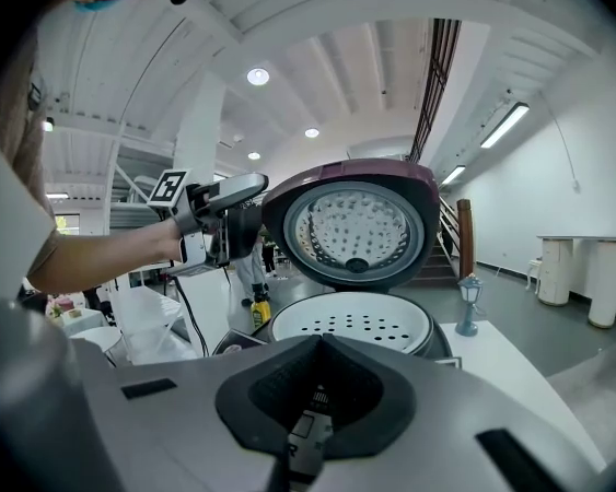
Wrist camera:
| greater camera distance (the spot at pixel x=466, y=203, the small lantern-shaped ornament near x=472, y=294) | the spot at pixel x=466, y=203 |
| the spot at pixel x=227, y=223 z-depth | 0.25 m |
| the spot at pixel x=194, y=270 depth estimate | 0.21 m |
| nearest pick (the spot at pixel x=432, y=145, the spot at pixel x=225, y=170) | the spot at pixel x=432, y=145 |
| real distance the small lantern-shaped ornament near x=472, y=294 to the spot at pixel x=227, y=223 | 0.63 m |
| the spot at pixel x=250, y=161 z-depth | 7.77 m |
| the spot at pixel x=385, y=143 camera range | 6.04 m |
